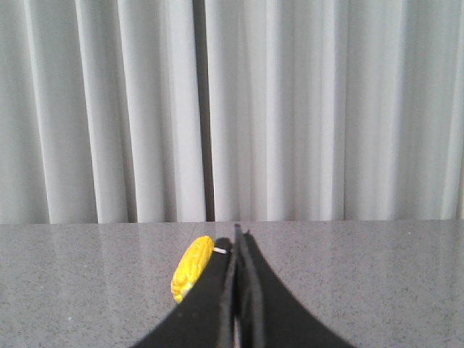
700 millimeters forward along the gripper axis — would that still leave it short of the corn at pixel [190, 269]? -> No
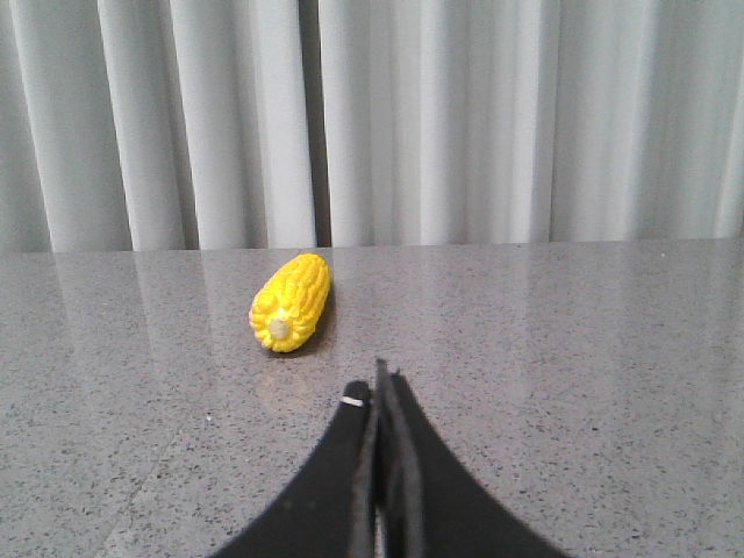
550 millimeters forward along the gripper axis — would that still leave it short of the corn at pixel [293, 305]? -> No
